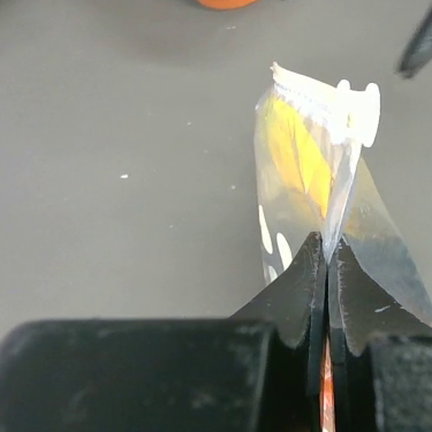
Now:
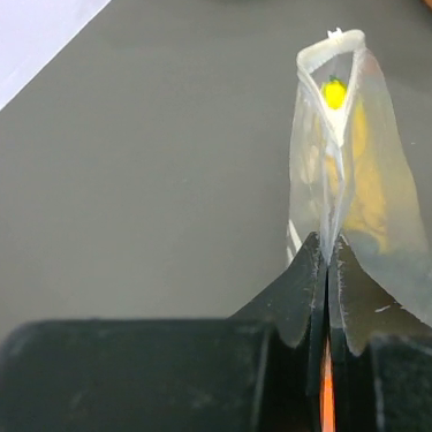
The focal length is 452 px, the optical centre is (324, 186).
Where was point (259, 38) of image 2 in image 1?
[2, 60]
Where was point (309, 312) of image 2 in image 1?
on the gripper
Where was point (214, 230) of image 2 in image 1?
[18, 280]
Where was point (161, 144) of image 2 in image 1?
out of view
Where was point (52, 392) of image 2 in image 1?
on the gripper
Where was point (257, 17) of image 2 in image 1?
out of view
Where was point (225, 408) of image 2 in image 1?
on the gripper
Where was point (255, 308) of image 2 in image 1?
on the gripper
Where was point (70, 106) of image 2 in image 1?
out of view
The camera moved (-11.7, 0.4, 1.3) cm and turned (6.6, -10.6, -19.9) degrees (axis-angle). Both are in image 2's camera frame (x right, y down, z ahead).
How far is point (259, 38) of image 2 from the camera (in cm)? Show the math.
In image 1: (2, 60)
Lens distortion: too large to triangulate
Depth ~ 52.7 cm
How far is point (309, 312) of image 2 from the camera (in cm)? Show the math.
In image 1: it moves with the camera, so can't triangulate
Depth ~ 8.4 cm
